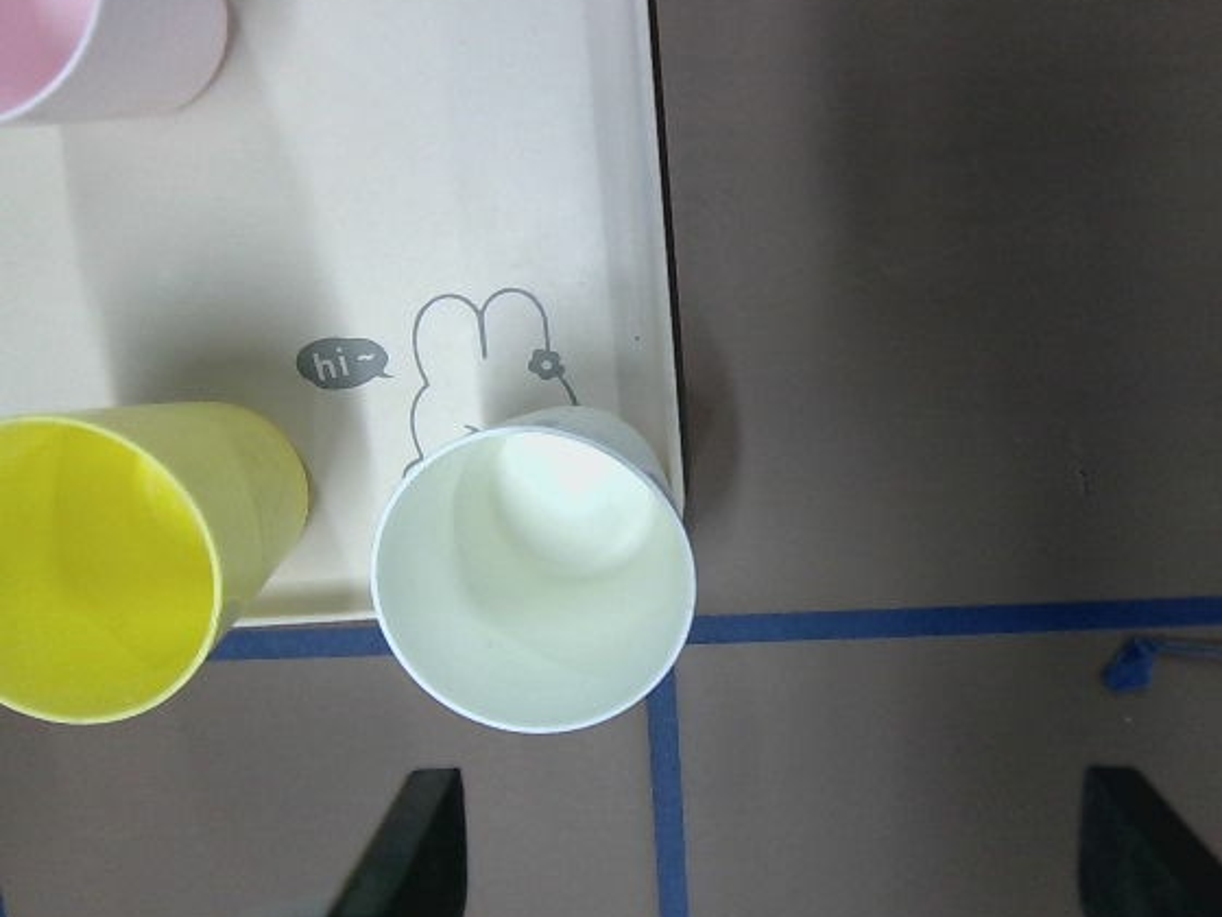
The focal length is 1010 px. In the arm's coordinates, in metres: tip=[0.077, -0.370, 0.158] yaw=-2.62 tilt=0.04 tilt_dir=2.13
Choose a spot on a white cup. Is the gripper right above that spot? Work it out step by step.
White cup: pixel (535, 586)
Spot straight below the gripper: (744, 521)
Gap right in the picture ~ -0.066 m
Gap up in the picture ~ -0.014 m
Picture right, in the arm's axes = (cos(yaw), sin(yaw)) = (cos(-2.62), sin(-2.62)) = (-0.867, -0.498)
Picture up, in the arm's axes = (-sin(yaw), cos(yaw)) = (0.498, -0.867)
Move = gap right * picture right + gap up * picture up = -0.066 * (-0.867, -0.498) + (-0.014) * (0.498, -0.867) = (0.050, 0.045) m
Goal = tip + move = (0.077, -0.370) + (0.050, 0.045) = (0.127, -0.325) m
Length of the move = sqrt(0.050**2 + 0.045**2) = 0.067 m
Lined up (within 0.02 m)? 0.067 >= 0.02, so no
